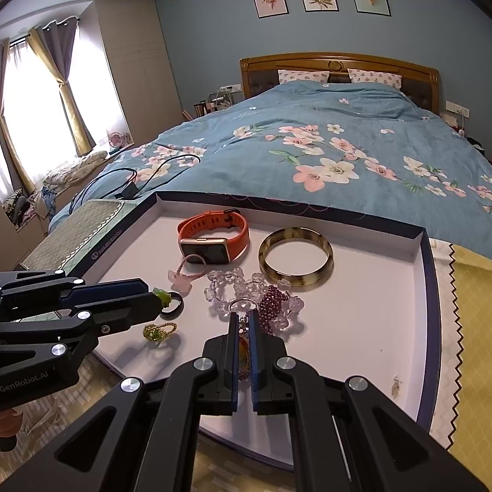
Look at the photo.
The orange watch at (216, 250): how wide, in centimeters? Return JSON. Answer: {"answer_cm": 6.0}
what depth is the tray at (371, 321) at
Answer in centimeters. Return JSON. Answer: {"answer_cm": 14.0}
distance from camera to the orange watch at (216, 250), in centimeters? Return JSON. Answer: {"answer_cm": 19.0}
